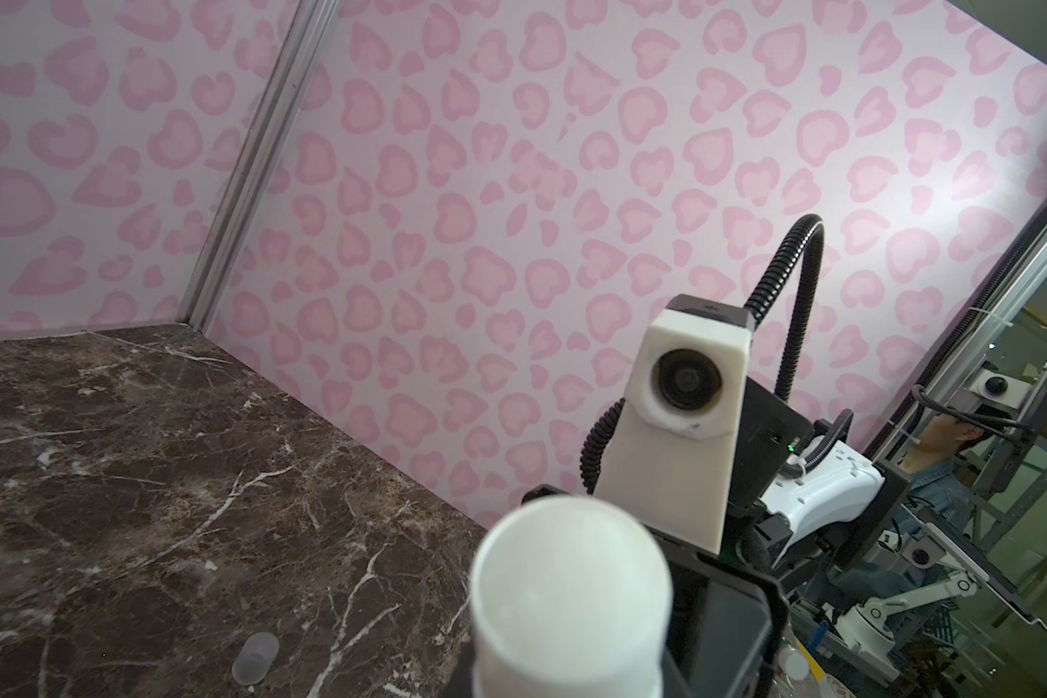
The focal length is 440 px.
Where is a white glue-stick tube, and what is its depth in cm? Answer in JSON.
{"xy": [572, 577], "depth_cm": 5.4}
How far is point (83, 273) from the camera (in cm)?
55.0
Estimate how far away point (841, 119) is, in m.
0.63
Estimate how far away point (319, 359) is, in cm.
74.3
